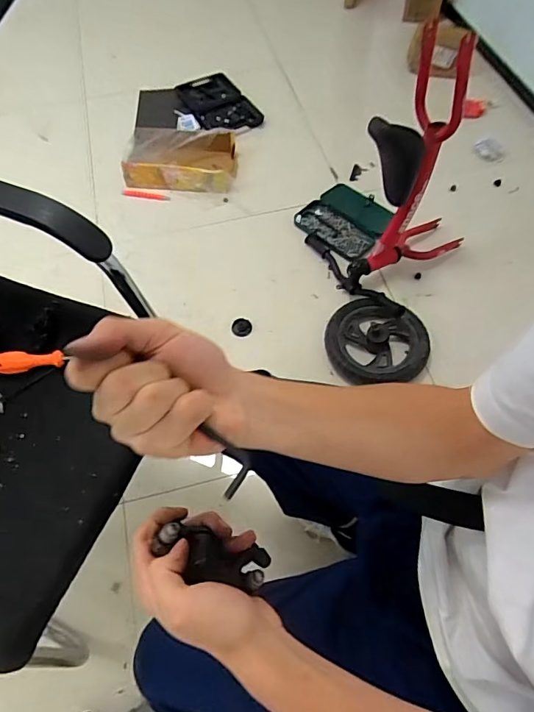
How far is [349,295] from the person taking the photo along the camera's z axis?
4.194ft

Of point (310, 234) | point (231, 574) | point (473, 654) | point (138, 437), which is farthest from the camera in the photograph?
point (310, 234)

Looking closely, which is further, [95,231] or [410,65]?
[410,65]

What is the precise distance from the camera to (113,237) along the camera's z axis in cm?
139.7

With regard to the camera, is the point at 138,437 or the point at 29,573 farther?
the point at 29,573

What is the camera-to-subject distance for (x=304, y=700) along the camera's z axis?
0.951 feet

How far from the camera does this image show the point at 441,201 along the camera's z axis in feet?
4.655

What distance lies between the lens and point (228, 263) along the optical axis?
1353 mm

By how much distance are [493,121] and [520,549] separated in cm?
167.3

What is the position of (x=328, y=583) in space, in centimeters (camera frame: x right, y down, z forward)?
(6.9, 25.7, 52.1)

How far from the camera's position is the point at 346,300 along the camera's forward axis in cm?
127.9

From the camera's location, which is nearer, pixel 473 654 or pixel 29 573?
pixel 473 654

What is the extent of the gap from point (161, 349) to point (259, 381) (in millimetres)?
84

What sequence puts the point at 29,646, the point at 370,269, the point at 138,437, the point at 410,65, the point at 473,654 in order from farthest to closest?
the point at 410,65, the point at 370,269, the point at 29,646, the point at 473,654, the point at 138,437

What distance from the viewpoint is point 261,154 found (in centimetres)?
161.1

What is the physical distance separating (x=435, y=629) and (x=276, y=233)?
1187 mm

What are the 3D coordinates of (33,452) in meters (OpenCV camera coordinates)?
(-0.326, 0.135, 0.645)

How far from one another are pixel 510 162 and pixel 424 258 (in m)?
0.533

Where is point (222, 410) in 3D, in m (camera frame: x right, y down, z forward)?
(-0.028, 0.034, 0.293)

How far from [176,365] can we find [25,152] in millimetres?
1773

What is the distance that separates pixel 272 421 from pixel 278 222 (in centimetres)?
122.5

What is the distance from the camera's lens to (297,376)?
4.014 feet

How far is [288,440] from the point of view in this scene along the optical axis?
1.078 feet
